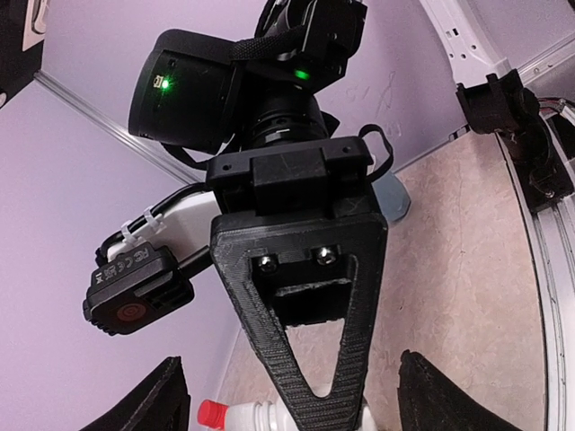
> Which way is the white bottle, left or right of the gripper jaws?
Left.
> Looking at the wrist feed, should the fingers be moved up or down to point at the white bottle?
Down.
